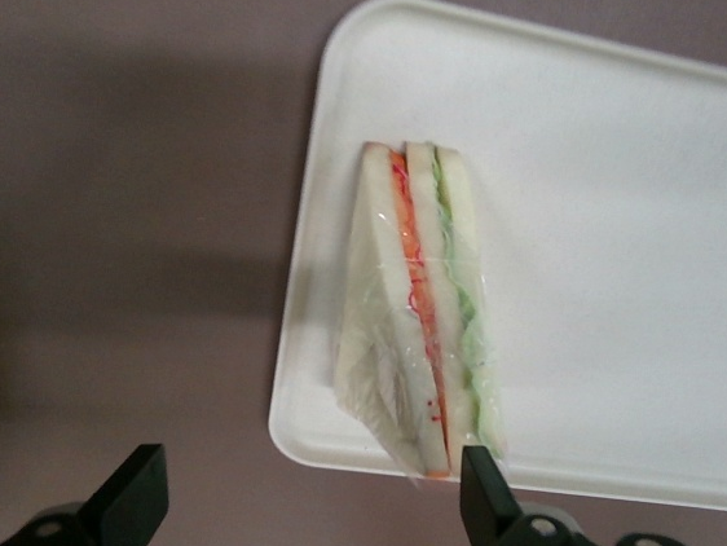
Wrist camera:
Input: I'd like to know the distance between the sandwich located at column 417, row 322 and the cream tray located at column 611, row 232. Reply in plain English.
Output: The distance separating the sandwich located at column 417, row 322 and the cream tray located at column 611, row 232 is roughly 0.139 m.
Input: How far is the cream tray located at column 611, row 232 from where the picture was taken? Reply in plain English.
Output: From where the picture was taken, the cream tray located at column 611, row 232 is about 0.275 m away.
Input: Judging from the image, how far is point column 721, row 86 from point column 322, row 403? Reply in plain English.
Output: The real-world distance between point column 721, row 86 and point column 322, row 403 is approximately 0.269 m.
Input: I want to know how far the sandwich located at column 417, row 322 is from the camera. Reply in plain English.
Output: The scene depth at the sandwich located at column 417, row 322 is 0.206 m.
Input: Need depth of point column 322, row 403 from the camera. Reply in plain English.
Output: In this image, the depth of point column 322, row 403 is roughly 0.310 m.
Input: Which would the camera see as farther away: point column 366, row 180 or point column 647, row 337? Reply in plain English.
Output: Between point column 366, row 180 and point column 647, row 337, the more distant from the lens is point column 647, row 337.
